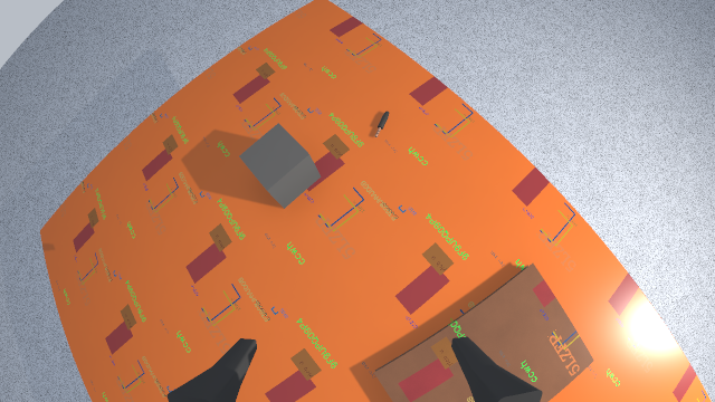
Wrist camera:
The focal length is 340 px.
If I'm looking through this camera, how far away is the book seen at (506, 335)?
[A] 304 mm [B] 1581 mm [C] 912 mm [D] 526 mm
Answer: [A] 304 mm
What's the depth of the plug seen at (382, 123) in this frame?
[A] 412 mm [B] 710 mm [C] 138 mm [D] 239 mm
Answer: [A] 412 mm
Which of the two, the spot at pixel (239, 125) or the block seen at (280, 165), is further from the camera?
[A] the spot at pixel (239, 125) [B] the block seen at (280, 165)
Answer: [A] the spot at pixel (239, 125)
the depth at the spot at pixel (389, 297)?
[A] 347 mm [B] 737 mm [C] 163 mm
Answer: [A] 347 mm
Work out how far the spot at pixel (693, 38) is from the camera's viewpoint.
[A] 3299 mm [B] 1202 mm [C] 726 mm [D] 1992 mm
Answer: [B] 1202 mm
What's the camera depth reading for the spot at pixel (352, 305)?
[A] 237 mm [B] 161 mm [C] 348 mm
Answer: [C] 348 mm
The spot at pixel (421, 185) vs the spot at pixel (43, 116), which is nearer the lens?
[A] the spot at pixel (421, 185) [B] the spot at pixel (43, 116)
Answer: [A] the spot at pixel (421, 185)
